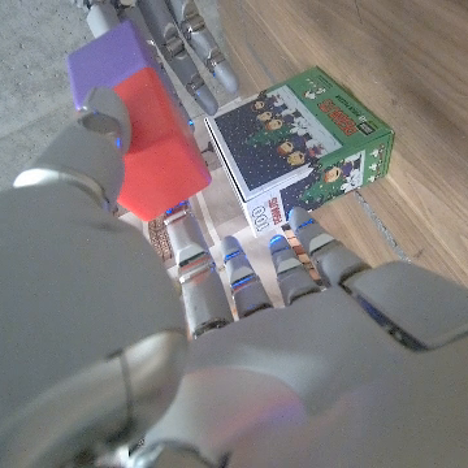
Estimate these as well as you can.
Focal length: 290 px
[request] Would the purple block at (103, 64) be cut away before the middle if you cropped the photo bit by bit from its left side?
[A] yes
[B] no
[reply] [A] yes
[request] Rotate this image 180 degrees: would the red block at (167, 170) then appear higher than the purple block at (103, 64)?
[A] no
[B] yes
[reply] [B] yes
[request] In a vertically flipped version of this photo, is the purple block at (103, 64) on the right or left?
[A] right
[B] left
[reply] [B] left
